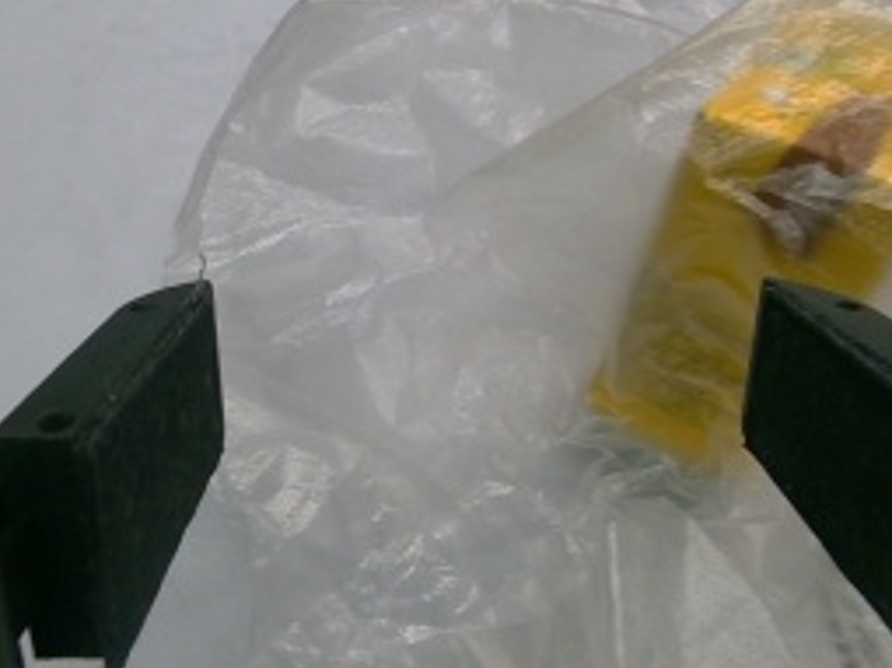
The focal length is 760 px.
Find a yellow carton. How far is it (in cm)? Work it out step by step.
Location: (823, 145)
Endpoints: (686, 158), (863, 295)
Size in pixels = √((863 - 686)² + (295 - 158)²) = 224 px
Physical size ≈ 3.8 cm
Distance = focal length × physical size / size in pixels = 760 × 3.8 / 224 = 12.9 cm
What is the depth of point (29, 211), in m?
0.259
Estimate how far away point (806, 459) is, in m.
0.088
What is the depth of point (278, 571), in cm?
16.9
